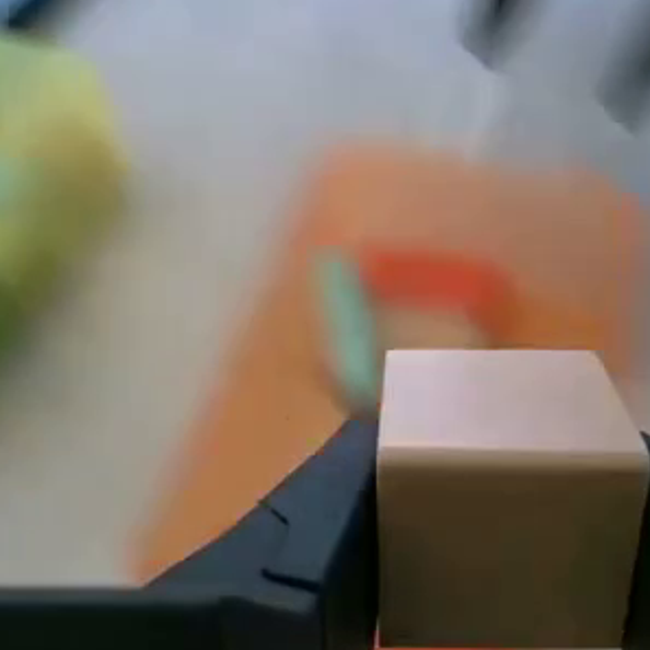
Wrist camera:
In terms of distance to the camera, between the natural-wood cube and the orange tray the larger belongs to the orange tray.
